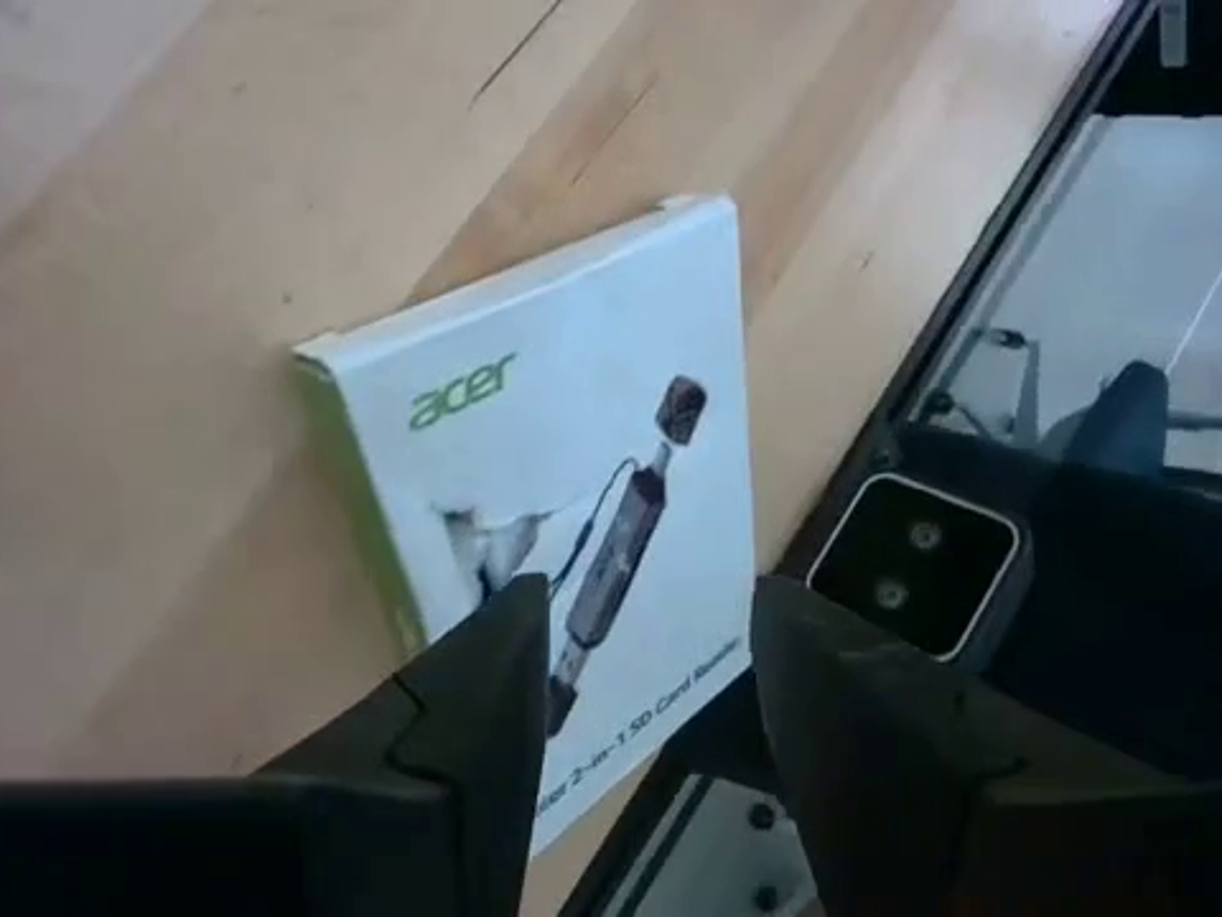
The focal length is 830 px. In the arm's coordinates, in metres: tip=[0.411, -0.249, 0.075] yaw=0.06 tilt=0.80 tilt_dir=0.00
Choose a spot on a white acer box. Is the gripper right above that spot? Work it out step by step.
White acer box: at (530, 408)
Spot straight below the gripper: (475, 521)
Offset right in the picture ≈ 0.012 m
Offset up in the picture ≈ 0.016 m
Picture right, in the arm's axes = (cos(yaw), sin(yaw)) = (cos(0.06), sin(0.06)) = (0.998, 0.060)
Picture up, in the arm's axes = (-sin(yaw), cos(yaw)) = (-0.060, 0.998)
Move = offset right · picture right + offset up · picture up = 0.012 · (0.998, 0.060) + 0.016 · (-0.060, 0.998) = (0.011, 0.017) m
Target = tip + move = (0.411, -0.249) + (0.011, 0.017) = (0.422, -0.232) m
Length of the move = √(0.011² + 0.017²) = 0.02025 m
Lined up (within 0.02 m)? 0.02025 ≥ 0.02, so no
